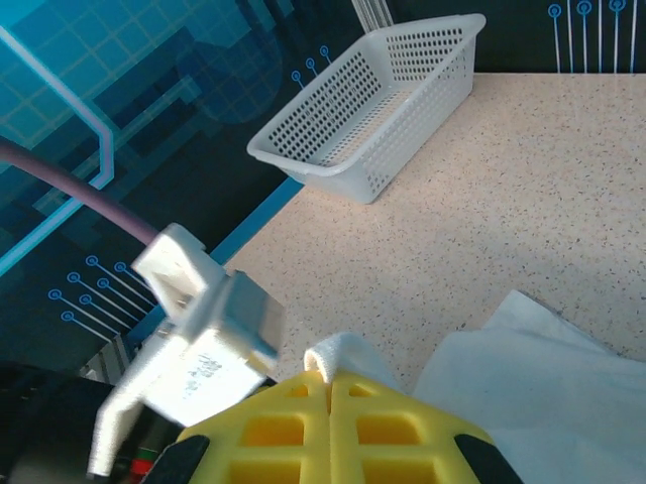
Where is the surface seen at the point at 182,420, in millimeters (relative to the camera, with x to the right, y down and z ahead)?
(-47, 58, 129)

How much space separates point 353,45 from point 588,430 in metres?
0.681

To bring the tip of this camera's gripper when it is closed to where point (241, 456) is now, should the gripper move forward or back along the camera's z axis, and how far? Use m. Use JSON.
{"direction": "back", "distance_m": 0.034}

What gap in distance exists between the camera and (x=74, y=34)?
51.3 centimetres

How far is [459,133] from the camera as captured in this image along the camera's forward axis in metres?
0.582

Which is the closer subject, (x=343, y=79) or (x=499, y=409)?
(x=499, y=409)

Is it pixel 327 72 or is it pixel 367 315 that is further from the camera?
pixel 327 72

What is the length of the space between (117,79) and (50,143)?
0.128 meters

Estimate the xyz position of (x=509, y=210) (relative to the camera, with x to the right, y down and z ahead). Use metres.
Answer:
(0.212, -0.041, 0.451)

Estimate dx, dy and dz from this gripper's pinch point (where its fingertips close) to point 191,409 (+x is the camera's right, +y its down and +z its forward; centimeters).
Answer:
(-4.4, 1.8, 3.4)

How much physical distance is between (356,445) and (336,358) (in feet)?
0.095

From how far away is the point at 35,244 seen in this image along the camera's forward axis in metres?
0.569

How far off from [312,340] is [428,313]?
5.52 inches

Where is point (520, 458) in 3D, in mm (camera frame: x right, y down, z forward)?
(144, 156, 287)

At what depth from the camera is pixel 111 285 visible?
2.130 feet

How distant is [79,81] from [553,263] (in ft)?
2.058

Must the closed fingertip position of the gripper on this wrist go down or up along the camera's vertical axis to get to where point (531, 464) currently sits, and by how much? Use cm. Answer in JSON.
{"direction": "down", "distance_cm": 12.3}

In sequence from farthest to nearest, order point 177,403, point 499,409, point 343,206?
point 343,206, point 499,409, point 177,403

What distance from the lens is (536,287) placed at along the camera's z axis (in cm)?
37.8

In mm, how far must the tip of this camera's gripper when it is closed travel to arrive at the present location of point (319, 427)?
27

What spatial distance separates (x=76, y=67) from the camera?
52.6cm

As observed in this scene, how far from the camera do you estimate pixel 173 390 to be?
12.4 cm

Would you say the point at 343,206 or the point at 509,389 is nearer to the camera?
the point at 509,389

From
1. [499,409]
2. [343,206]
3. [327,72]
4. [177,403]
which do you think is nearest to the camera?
[177,403]

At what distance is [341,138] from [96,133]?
401 millimetres

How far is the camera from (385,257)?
498 mm

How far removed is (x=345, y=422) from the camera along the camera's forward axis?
0.222ft
